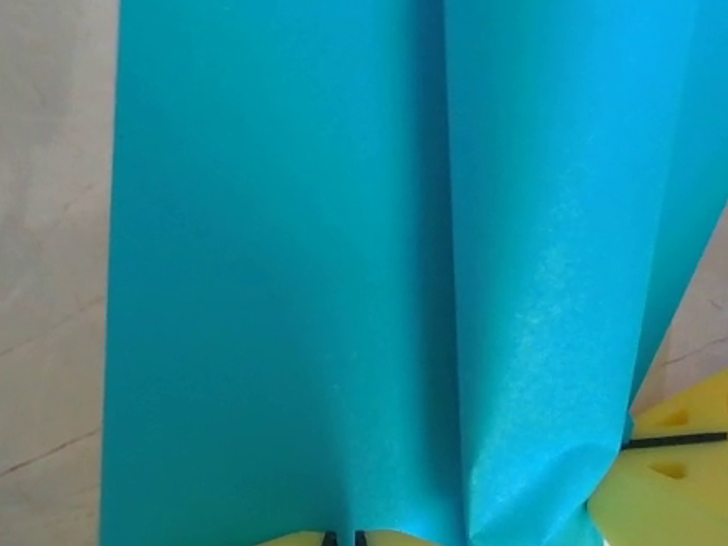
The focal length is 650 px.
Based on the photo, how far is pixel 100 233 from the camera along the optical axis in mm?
61

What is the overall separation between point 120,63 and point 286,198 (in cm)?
2.1

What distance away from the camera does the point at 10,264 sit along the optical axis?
5.7 cm

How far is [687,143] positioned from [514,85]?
0.160 feet

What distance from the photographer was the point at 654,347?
0.378 ft

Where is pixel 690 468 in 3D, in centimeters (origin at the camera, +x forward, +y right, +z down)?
(10.5, 5.3, 3.2)

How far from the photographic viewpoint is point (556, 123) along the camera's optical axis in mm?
72

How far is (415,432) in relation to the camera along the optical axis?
0.089 metres

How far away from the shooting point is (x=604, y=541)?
0.410 ft

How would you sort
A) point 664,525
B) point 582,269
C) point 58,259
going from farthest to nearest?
point 664,525
point 582,269
point 58,259

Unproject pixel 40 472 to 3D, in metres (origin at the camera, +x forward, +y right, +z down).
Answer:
(0.063, -0.033, 0.020)

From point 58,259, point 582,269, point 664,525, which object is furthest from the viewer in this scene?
point 664,525

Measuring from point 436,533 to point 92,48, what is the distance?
0.079 meters

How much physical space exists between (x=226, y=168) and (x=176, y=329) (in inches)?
0.69

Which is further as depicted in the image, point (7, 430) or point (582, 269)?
point (582, 269)

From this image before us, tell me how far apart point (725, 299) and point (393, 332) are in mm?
83

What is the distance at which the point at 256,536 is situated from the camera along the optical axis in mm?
81

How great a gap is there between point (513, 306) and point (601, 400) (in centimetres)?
2.5

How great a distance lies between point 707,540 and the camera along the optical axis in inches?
3.75

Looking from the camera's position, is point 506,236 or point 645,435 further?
point 645,435

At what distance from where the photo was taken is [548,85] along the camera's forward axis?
71mm

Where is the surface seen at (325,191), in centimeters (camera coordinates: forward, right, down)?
(7.3, -0.4, -0.9)

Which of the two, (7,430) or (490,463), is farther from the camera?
(490,463)
